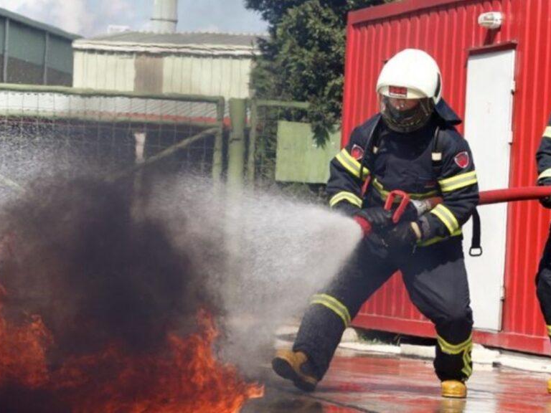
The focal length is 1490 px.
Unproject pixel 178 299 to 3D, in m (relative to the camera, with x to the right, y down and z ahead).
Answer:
(-0.43, 0.41, 6.59)

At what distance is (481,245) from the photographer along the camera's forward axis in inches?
469

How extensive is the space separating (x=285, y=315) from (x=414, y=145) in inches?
45.4

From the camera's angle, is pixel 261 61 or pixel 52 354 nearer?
pixel 52 354

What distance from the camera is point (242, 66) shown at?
2214 centimetres

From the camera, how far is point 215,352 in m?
6.75

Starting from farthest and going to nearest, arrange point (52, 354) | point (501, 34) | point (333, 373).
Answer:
point (501, 34), point (333, 373), point (52, 354)

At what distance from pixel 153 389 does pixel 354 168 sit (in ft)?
7.00

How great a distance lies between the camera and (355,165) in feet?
26.3

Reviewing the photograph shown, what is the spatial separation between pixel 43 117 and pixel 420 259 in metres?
7.88

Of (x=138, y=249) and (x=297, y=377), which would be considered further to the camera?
(x=297, y=377)

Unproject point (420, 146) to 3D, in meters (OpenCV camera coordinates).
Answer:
(0.78, -0.32, 7.94)

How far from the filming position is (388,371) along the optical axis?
1019 cm

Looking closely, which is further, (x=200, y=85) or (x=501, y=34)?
(x=200, y=85)

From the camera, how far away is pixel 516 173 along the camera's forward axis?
458 inches

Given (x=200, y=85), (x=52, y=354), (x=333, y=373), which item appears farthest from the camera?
(x=200, y=85)

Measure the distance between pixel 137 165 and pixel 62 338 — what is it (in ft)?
3.87

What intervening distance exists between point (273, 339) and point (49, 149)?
24.5 ft

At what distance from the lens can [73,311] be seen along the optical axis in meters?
6.33

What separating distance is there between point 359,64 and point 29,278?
811 centimetres

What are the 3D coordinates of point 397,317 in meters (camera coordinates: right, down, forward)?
(1.07, 0.98, 13.10)

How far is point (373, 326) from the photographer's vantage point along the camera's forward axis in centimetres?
1345

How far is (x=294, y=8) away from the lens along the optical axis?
2164cm
